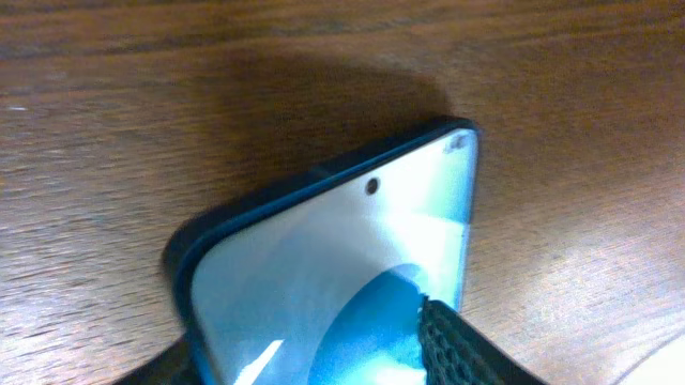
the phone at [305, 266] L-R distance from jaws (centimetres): 0.8 to the left
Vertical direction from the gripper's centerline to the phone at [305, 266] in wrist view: up
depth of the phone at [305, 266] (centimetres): 7.9
